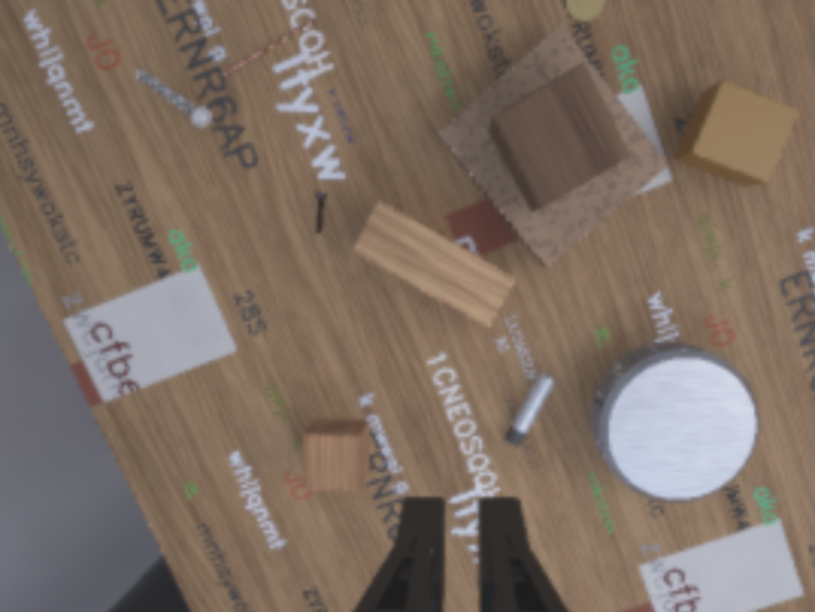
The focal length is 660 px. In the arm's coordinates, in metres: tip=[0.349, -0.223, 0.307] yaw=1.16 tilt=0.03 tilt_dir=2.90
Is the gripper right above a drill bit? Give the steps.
Drill bit: at (265, 49)
Spot straight below the gripper: (464, 355)
Gap right in the picture ~ -0.106 m
Gap up in the picture ~ 0.164 m
Picture right, in the arm's axes = (cos(yaw), sin(yaw)) = (cos(1.16), sin(1.16)) = (0.399, 0.917)
Picture up, in the arm's axes = (-sin(yaw), cos(yaw)) = (-0.917, 0.399)
Move = gap right * picture right + gap up * picture up = -0.106 * (0.399, 0.917) + 0.164 * (-0.917, 0.399) = (-0.193, -0.032) m
Goal = tip + move = (0.349, -0.223) + (-0.193, -0.032) = (0.156, -0.255) m
Distance to move = sqrt((-0.193)**2 + (-0.032)**2) = 0.196 m
Lined up (within 0.02 m)? 0.196 >= 0.02, so no
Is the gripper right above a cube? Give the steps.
Cube: at (558, 137)
Spot straight below the gripper: (464, 355)
Gap right in the picture ~ 0.041 m
Gap up in the picture ~ 0.109 m
Picture right, in the arm's axes = (cos(yaw), sin(yaw)) = (cos(1.16), sin(1.16)) = (0.399, 0.917)
Picture up, in the arm's axes = (-sin(yaw), cos(yaw)) = (-0.917, 0.399)
Move = gap right * picture right + gap up * picture up = 0.041 * (0.399, 0.917) + 0.109 * (-0.917, 0.399) = (-0.084, 0.081) m
Goal = tip + move = (0.349, -0.223) + (-0.084, 0.081) = (0.265, -0.142) m
Distance to move = sqrt((-0.084)**2 + 0.081**2) = 0.117 m
Lined up (within 0.02 m)? 0.117 >= 0.02, so no
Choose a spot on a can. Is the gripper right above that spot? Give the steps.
Can: at (674, 422)
Spot straight below the gripper: (464, 355)
Gap right in the picture ~ 0.111 m
Gap up in the picture ~ -0.029 m
Picture right, in the arm's axes = (cos(yaw), sin(yaw)) = (cos(1.16), sin(1.16)) = (0.399, 0.917)
Picture up, in the arm's axes = (-sin(yaw), cos(yaw)) = (-0.917, 0.399)
Move = gap right * picture right + gap up * picture up = 0.111 * (0.399, 0.917) + (-0.029) * (-0.917, 0.399) = (0.071, 0.090) m
Goal = tip + move = (0.349, -0.223) + (0.071, 0.090) = (0.420, -0.133) m
Distance to move = sqrt(0.071**2 + 0.090**2) = 0.115 m
Lined up (within 0.02 m)? 0.115 >= 0.02, so no
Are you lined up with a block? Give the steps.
Block: at (434, 262)
Spot straight below the gripper: (464, 355)
Gap right in the picture ~ -0.015 m
Gap up in the picture ~ 0.055 m
Picture right, in the arm's axes = (cos(yaw), sin(yaw)) = (cos(1.16), sin(1.16)) = (0.399, 0.917)
Picture up, in the arm's axes = (-sin(yaw), cos(yaw)) = (-0.917, 0.399)
Move = gap right * picture right + gap up * picture up = -0.015 * (0.399, 0.917) + 0.055 * (-0.917, 0.399) = (-0.056, 0.008) m
Goal = tip + move = (0.349, -0.223) + (-0.056, 0.008) = (0.293, -0.215) m
Distance to move = sqrt((-0.056)**2 + 0.008**2) = 0.057 m
Lined up (within 0.02 m)? 0.057 >= 0.02, so no
